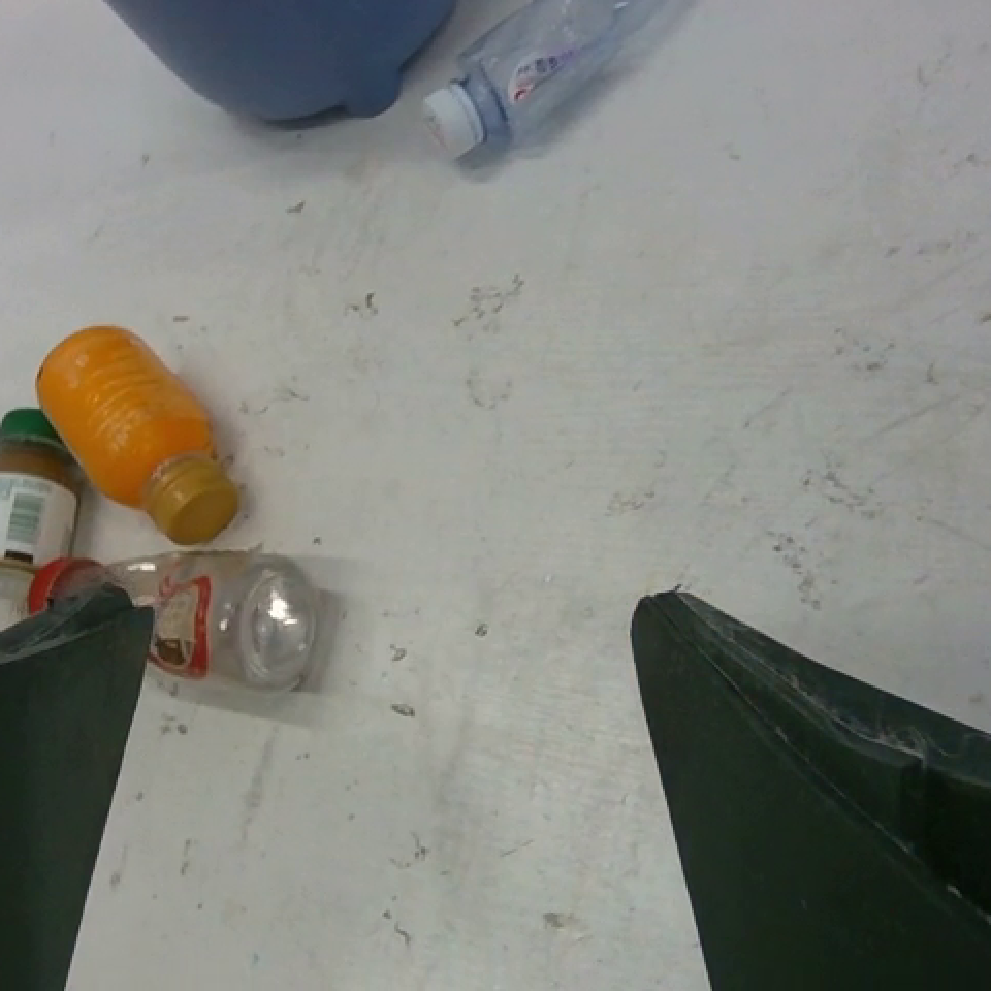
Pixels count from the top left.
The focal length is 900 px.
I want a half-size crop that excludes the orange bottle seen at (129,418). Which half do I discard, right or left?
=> left
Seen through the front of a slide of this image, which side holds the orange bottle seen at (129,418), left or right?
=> left
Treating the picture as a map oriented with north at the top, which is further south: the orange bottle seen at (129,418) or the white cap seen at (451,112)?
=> the orange bottle
